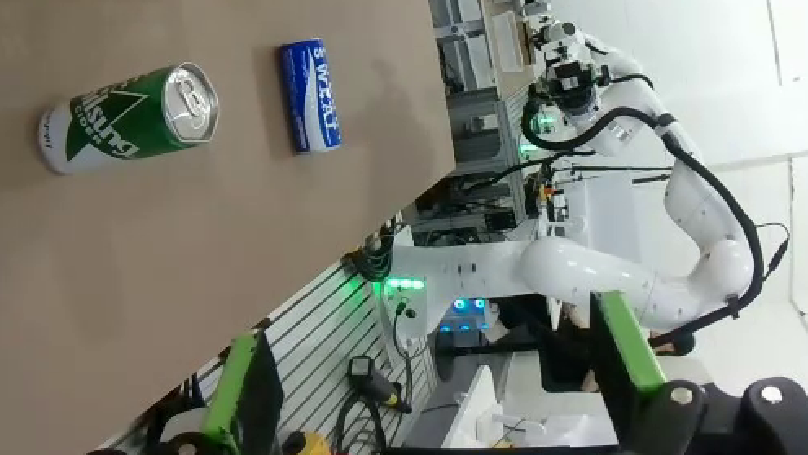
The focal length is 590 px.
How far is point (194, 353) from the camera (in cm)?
48.4
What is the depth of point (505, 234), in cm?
311.5
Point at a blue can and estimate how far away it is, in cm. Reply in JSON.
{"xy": [303, 59], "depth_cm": 66.4}
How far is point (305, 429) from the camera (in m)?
0.84
